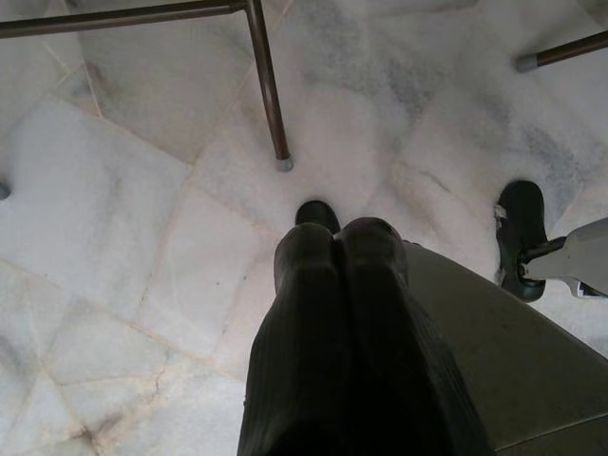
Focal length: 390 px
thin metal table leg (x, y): (x=268, y=90)
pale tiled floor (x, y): (x=142, y=238)
